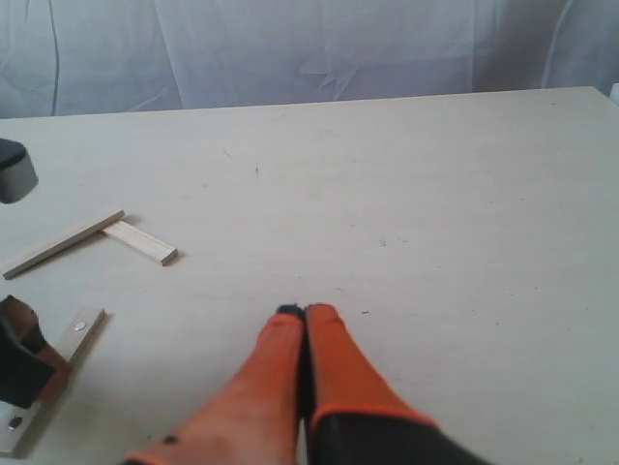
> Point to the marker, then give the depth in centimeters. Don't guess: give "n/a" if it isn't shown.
n/a
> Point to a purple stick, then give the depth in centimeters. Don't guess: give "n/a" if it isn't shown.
n/a
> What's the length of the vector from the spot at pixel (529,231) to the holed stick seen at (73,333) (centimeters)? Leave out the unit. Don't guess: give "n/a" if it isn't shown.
37.4
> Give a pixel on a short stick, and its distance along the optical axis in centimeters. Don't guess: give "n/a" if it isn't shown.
(143,243), 42.2 cm
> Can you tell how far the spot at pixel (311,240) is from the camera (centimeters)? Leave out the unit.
42.2
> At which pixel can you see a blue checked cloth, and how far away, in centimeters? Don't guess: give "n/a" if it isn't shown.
n/a
